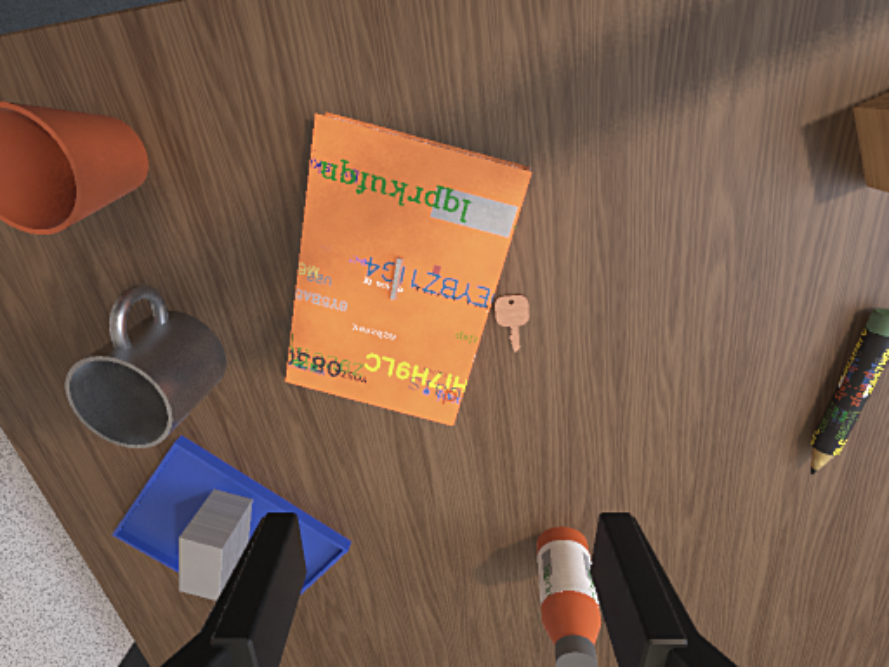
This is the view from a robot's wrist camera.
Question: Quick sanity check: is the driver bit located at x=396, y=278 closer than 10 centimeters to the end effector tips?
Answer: nope

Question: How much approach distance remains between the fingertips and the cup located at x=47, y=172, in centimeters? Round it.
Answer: ~26 centimeters

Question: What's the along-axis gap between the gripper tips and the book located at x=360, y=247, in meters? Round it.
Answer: ~0.25 meters

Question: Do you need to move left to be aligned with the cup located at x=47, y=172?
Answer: yep

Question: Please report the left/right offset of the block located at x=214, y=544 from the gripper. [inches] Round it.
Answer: left by 8 inches

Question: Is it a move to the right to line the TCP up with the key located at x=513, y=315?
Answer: yep

